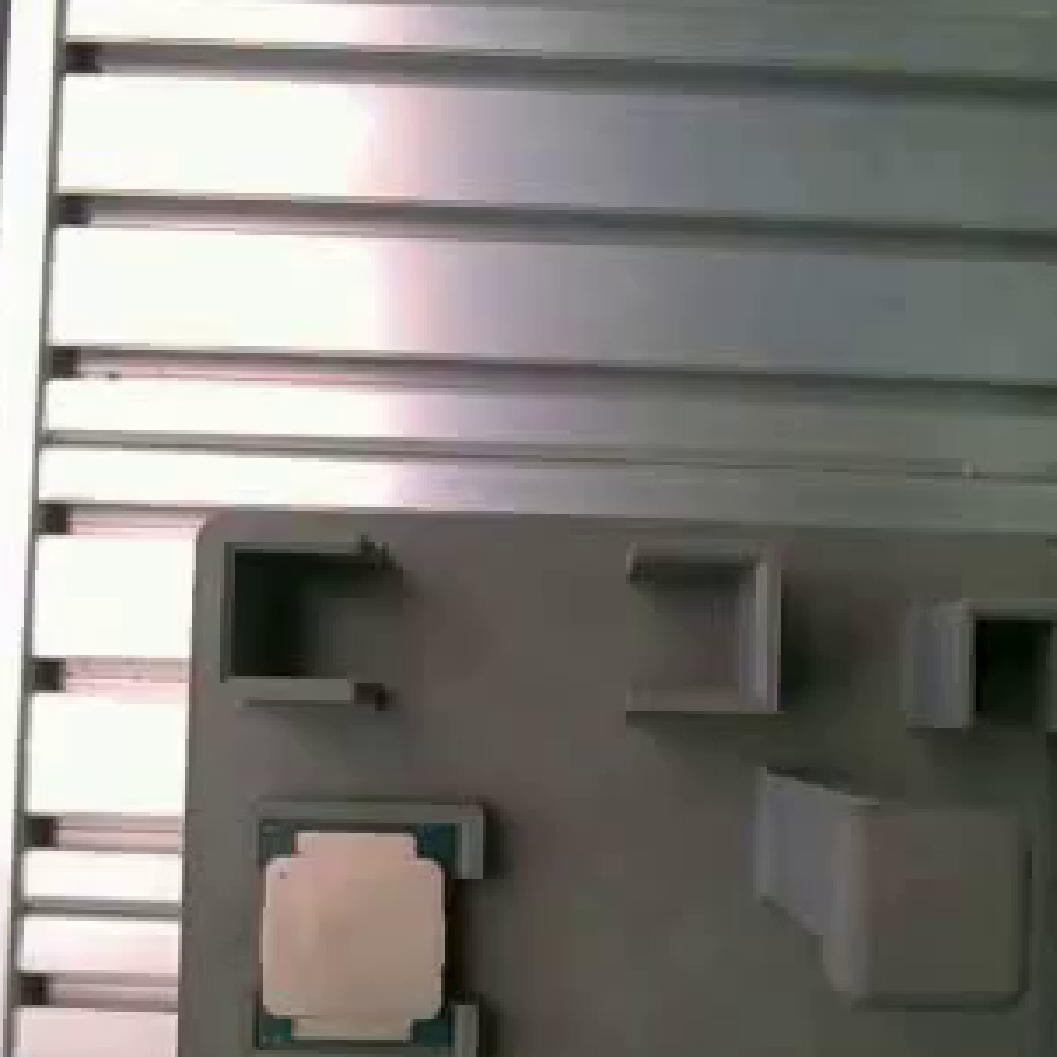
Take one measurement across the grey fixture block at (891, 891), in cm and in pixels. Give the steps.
Real size ≈ 3.0 cm
Edge pixels: (886, 1006), (896, 803)
Size in the image = sqrt((896 - 886)^2 + (1006 - 803)^2) = 203 px
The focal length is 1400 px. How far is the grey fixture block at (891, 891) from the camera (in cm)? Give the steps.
Depth = focal length * real size / size in the image = 1400 * 3.0 / 203 = 20.7 cm
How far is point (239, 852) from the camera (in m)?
0.343
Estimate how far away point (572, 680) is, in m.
0.345
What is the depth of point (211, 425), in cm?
35.5
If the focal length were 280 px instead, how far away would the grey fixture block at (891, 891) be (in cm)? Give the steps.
Depth = focal length * real size / size in the image = 280 * 3.0 / 203 = 4.1 cm
